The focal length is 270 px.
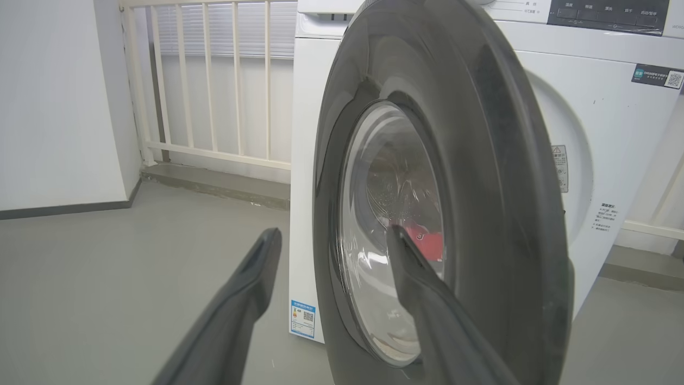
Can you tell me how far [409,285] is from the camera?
0.077 metres

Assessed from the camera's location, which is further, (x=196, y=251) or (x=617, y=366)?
(x=196, y=251)

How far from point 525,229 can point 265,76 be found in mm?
1497

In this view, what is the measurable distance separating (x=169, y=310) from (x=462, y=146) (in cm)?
93.8

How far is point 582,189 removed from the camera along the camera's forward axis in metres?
0.417

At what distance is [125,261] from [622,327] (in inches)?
70.62

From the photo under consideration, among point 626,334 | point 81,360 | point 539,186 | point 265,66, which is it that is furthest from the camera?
point 265,66

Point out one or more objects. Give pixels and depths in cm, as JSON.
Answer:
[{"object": "cream railing", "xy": [213, 154], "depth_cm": 162.7}]

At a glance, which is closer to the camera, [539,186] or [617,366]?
[539,186]

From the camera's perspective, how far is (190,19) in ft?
4.590

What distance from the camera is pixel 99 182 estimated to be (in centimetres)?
131.9

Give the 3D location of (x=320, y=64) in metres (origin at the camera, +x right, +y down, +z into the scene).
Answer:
(-0.037, -0.220, 0.472)

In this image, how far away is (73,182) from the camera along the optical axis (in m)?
1.272

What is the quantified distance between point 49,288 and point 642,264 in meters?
2.348

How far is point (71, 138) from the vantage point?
47.74 inches

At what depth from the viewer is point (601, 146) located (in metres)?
0.386

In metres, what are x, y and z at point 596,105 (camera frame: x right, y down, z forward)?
(0.370, -0.127, 0.376)

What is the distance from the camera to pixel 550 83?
0.386 meters
